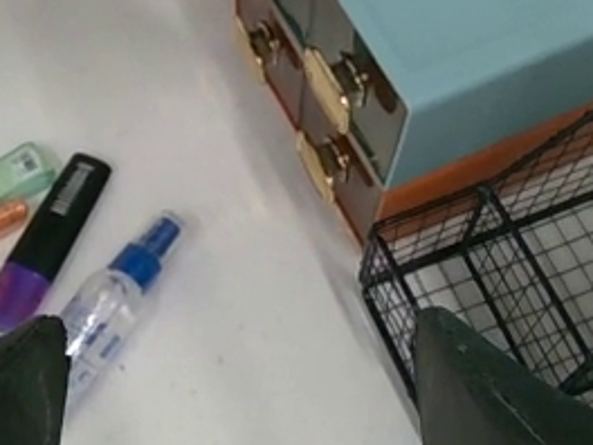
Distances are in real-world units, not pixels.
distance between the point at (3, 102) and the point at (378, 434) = 28 cm
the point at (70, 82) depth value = 51 cm
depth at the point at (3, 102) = 50 cm
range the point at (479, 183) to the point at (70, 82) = 24 cm
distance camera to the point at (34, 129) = 49 cm
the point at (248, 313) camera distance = 45 cm
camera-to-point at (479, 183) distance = 43 cm
